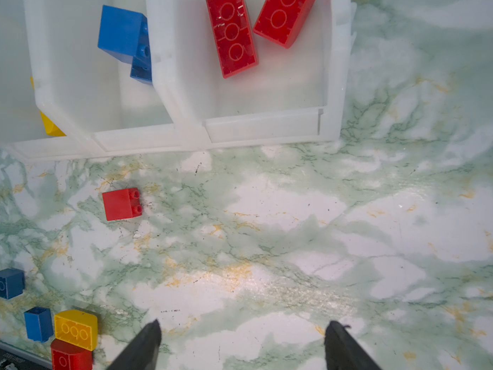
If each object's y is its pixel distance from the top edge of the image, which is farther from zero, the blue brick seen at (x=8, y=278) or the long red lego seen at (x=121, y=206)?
the blue brick
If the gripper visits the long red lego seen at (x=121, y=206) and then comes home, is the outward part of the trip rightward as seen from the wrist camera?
no
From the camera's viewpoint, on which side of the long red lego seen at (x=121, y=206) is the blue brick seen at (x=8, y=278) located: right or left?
left
